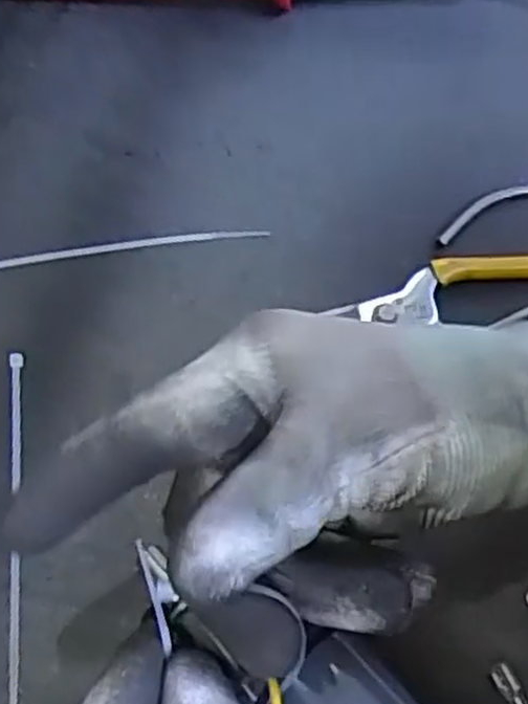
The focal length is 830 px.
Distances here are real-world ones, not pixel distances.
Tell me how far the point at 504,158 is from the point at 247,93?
0.130 meters

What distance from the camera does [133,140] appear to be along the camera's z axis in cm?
41.5

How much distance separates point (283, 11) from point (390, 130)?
92 mm

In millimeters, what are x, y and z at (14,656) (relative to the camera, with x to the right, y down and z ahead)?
(-95, 116, 306)

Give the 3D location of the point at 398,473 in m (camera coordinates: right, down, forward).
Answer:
(0.035, 0.031, 0.211)

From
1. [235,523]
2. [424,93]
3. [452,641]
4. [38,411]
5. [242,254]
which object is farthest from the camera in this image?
[424,93]

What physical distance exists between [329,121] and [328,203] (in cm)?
4.9

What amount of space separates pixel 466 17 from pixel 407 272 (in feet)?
0.495

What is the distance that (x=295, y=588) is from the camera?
0.740 feet

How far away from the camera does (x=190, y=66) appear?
1.428 ft

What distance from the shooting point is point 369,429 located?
0.211m

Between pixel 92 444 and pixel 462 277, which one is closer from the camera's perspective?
pixel 92 444

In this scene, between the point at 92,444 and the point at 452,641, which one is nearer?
the point at 92,444

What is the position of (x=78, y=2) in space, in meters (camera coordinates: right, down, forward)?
(-0.097, -0.182, 0.450)

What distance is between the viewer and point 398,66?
43.4 cm

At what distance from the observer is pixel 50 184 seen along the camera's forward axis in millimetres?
404

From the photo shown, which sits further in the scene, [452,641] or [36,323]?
[36,323]

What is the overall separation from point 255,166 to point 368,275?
78 millimetres

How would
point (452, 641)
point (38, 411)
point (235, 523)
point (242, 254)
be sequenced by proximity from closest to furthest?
1. point (235, 523)
2. point (452, 641)
3. point (38, 411)
4. point (242, 254)

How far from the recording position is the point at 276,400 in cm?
22.7

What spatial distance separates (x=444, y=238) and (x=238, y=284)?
97 mm

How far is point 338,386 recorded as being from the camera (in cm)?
21.9

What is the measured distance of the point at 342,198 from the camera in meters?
0.400
